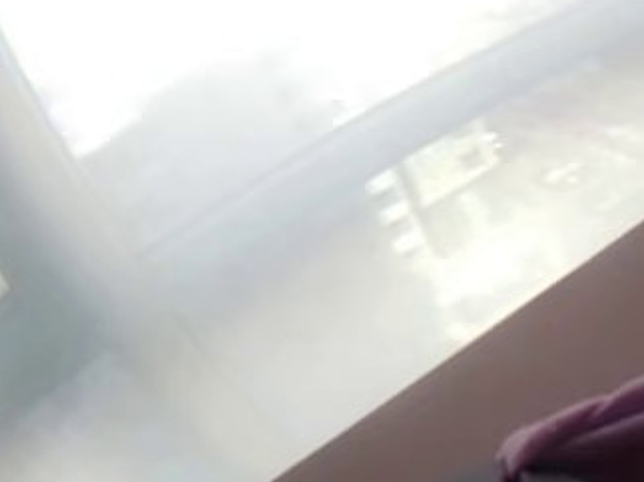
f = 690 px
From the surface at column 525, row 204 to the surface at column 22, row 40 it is 62.4 centimeters.
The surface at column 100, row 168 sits 69.3 centimeters from the camera.
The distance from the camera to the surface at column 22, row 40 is 62.8 centimeters.
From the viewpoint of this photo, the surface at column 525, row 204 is 84.5 centimeters away.
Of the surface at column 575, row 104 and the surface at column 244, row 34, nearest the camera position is the surface at column 244, row 34.
